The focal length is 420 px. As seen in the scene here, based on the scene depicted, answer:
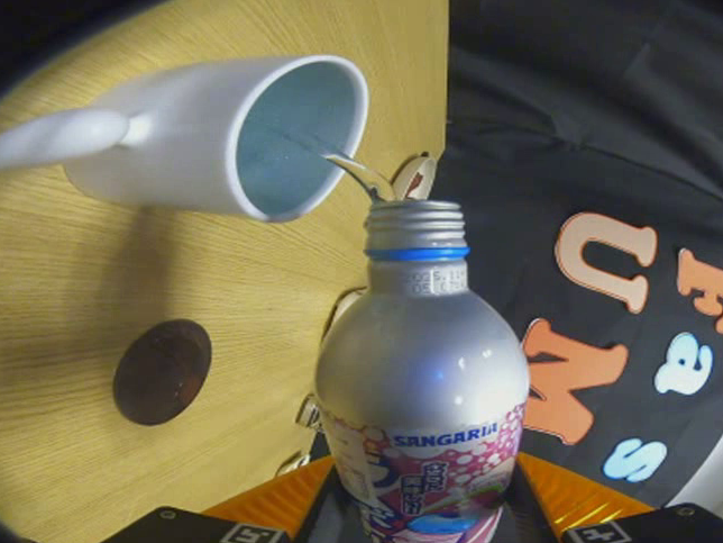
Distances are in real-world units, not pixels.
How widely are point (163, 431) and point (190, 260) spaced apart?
0.622ft

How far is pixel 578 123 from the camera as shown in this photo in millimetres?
959

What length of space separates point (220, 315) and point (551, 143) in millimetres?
1152

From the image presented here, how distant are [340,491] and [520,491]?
2.32 inches

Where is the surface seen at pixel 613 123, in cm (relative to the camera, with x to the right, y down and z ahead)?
(69.1, -64.7, 89.5)

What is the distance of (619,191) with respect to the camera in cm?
99.7

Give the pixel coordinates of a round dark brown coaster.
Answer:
[163,371]

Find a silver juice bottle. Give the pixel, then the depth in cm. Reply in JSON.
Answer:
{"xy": [422, 380], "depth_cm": 8.1}

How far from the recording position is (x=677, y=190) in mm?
980

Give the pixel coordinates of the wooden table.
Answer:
[25, 280]

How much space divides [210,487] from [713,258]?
4.862 ft

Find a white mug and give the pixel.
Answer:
(216, 138)

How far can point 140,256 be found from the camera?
209 mm

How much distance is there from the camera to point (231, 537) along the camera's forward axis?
58mm

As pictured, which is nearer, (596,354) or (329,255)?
(329,255)

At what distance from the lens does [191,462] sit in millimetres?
332

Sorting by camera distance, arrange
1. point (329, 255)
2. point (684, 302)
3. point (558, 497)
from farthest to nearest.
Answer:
point (684, 302)
point (329, 255)
point (558, 497)

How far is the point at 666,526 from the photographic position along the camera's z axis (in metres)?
0.04

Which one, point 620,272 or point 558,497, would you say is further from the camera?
point 620,272

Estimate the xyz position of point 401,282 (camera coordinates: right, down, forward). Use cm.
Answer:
(0.9, 0.4, 9.4)

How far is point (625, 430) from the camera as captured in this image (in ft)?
2.44
